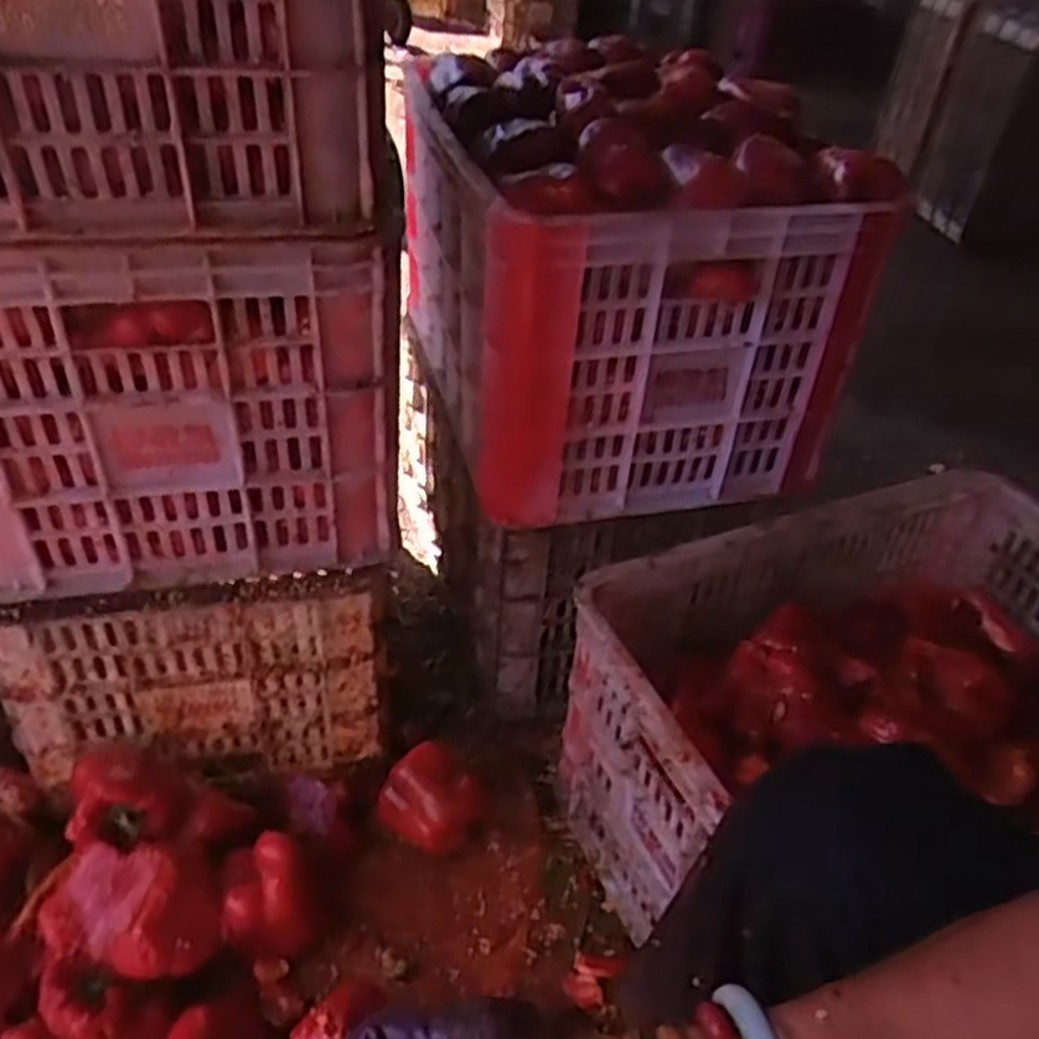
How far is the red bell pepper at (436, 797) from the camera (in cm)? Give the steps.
Edge pixels: (451, 751), (399, 838)
Physical size ≈ 10.3 cm
Size in pixels = √((451 - 399)² + (838 - 751)²) = 101 px
Focal length ≈ 880 px
Depth = focal length × physical size / size in pixels = 880 × 10.3 / 101 = 89.7 cm
